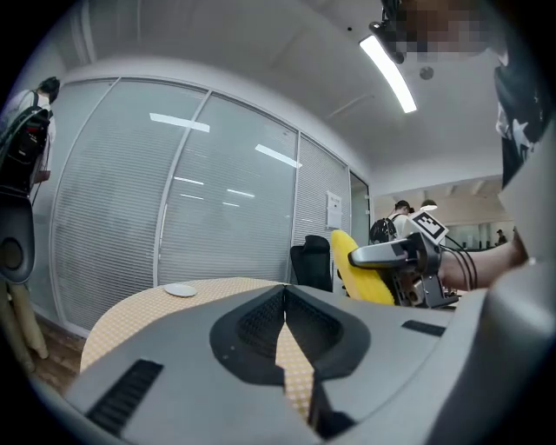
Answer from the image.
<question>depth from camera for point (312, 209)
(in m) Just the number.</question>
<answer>1.443</answer>
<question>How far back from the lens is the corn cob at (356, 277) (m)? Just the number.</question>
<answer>0.157</answer>
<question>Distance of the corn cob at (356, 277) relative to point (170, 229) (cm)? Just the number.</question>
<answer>102.8</answer>
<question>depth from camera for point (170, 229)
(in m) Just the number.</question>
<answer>0.740</answer>
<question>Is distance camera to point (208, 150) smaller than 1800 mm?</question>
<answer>Yes.</answer>
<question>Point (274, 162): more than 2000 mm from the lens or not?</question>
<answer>No.</answer>
